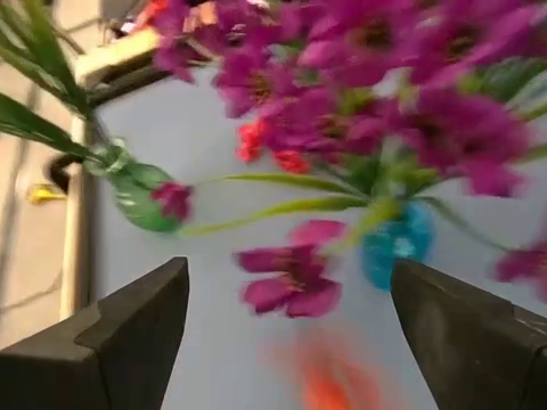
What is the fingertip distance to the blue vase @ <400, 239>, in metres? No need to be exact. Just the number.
0.24
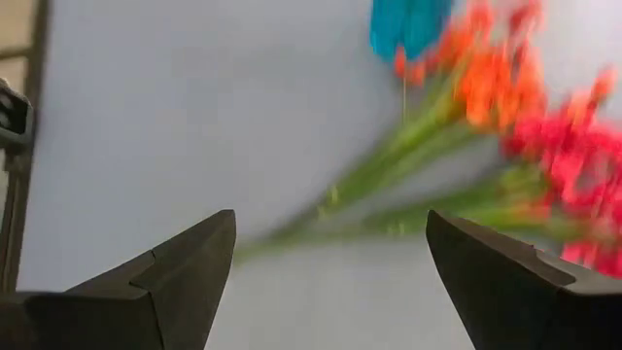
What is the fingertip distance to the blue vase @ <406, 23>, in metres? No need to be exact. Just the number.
0.20
